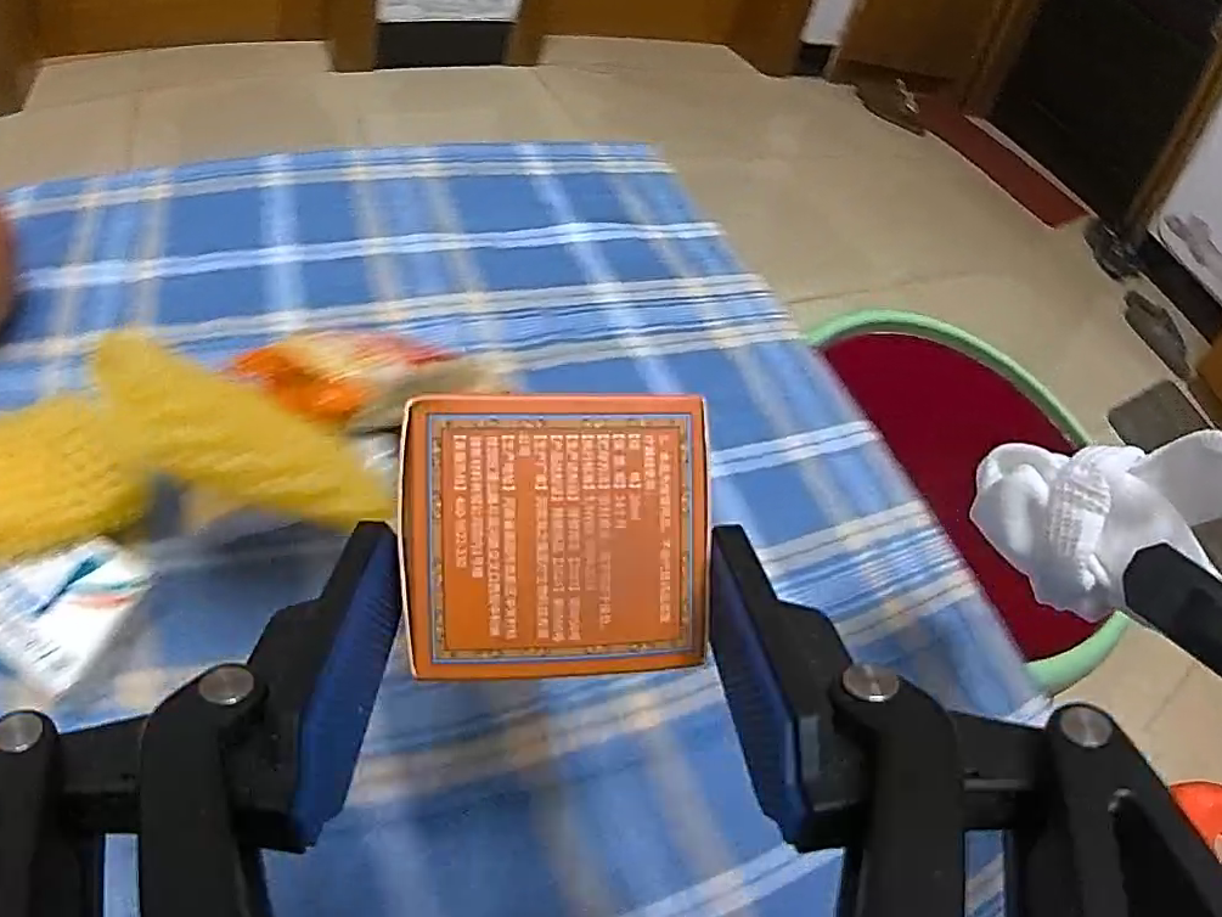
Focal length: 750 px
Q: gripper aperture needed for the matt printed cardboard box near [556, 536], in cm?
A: 4.6 cm
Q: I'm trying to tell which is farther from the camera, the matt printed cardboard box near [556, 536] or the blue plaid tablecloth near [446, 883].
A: the blue plaid tablecloth
